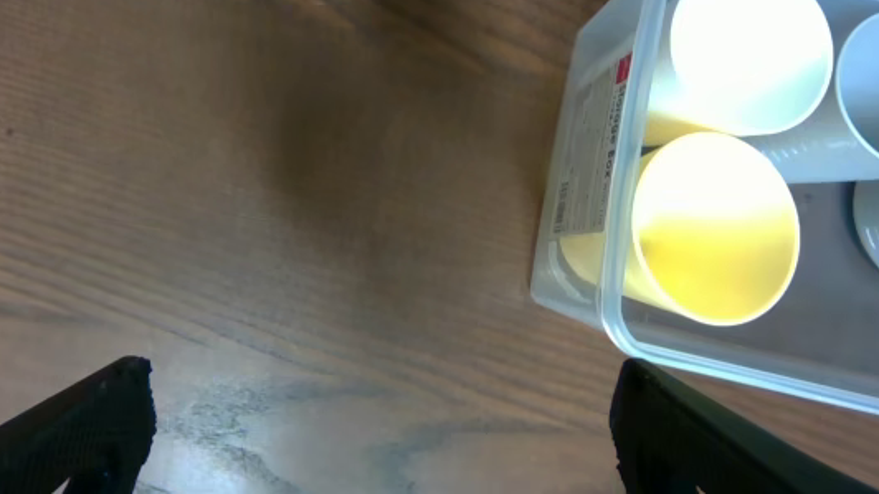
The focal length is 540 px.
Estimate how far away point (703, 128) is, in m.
0.232
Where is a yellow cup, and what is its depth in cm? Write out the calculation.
Location: (711, 263)
Edge pixels: (700, 321), (731, 138)
Size in the image = sqrt((731 - 700)^2 + (321 - 138)^2) = 186 px
True size: about 7.6 cm
Depth = focal length * true size / size in the image = 540 * 7.6 / 186 = 22.1 cm
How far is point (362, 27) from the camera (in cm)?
29.6
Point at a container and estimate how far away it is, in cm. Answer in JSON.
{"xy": [813, 352], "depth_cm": 31.1}
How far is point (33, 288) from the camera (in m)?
0.259
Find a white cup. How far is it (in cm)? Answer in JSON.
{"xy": [744, 63], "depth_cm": 22.7}
